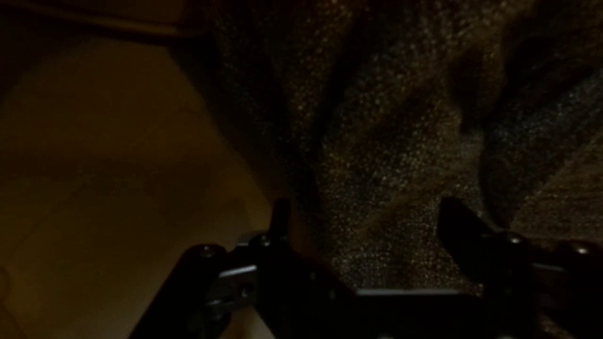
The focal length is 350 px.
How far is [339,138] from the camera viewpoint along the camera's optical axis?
14.2 cm

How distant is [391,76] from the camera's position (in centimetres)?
12.3

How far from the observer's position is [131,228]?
173 mm

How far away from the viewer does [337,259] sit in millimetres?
180

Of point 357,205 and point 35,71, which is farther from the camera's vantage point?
point 35,71

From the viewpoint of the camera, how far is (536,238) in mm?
199

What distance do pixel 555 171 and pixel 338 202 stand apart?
4.21 inches

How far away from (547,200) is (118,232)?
0.774 ft

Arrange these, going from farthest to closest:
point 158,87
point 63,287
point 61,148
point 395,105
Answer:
point 158,87, point 61,148, point 63,287, point 395,105

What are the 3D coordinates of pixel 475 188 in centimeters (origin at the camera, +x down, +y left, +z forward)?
(0.9, -9.5, 19.1)

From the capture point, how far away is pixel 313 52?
12.9cm

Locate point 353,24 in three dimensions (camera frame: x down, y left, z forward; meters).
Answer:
(-0.053, -0.018, 0.124)

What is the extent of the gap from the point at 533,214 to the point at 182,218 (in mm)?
200

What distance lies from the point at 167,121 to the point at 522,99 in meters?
0.197

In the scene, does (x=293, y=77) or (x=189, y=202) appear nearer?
(x=293, y=77)

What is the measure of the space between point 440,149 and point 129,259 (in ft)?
0.506

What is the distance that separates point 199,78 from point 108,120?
0.060 m

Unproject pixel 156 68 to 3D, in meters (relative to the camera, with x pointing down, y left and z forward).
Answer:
(-0.064, 0.091, 0.214)

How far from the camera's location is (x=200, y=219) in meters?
0.188

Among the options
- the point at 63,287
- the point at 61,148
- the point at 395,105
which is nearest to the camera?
the point at 395,105

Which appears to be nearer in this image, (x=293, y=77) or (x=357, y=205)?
(x=293, y=77)

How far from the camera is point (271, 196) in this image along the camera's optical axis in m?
0.211

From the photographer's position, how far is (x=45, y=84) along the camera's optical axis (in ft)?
0.605
